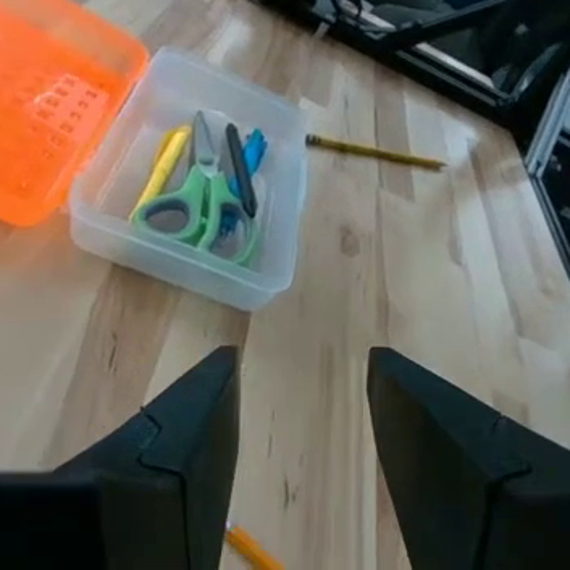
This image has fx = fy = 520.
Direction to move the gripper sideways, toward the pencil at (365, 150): right.
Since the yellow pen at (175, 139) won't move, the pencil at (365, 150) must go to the left in the image to meet it.
